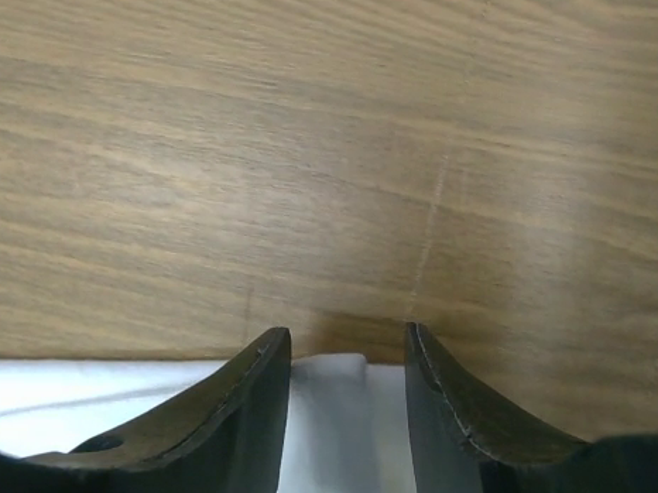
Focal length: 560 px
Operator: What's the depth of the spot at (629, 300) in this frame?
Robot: 0.144 m
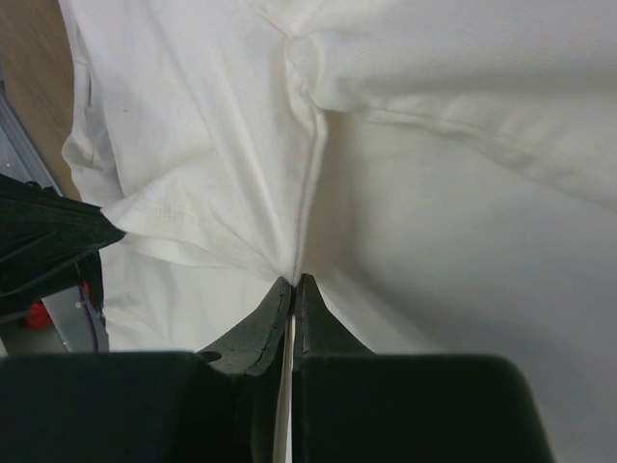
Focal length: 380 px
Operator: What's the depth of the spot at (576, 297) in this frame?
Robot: 0.096 m
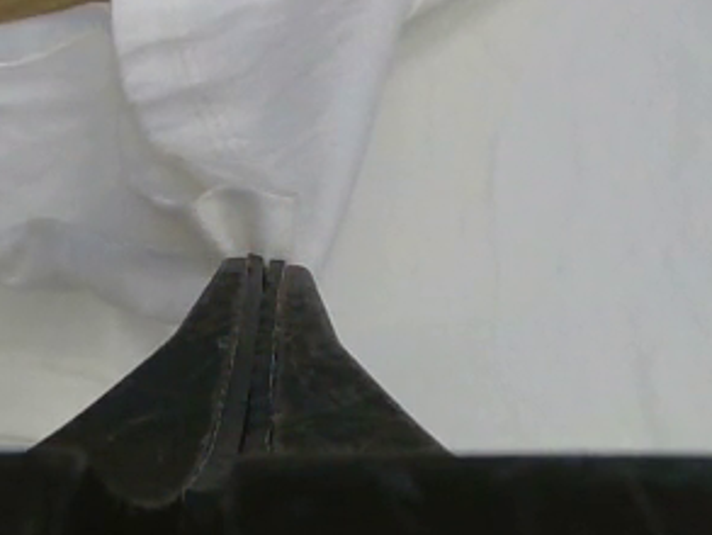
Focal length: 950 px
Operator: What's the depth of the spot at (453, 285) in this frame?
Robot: 0.350 m
